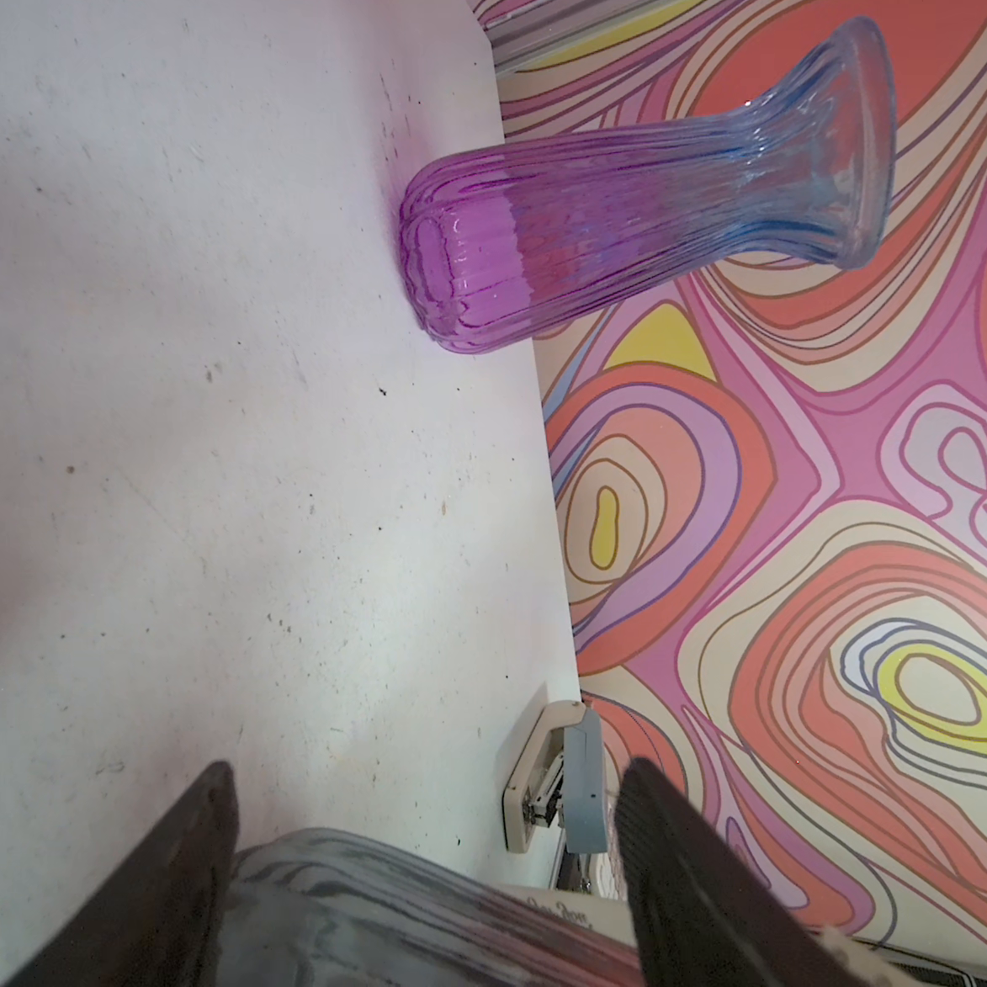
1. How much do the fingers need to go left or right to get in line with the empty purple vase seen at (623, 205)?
Probably 10.2 centimeters to the right.
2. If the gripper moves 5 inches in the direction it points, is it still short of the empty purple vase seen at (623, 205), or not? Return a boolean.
true
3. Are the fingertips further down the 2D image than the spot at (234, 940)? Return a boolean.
False.
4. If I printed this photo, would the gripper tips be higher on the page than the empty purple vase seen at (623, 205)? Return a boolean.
False.
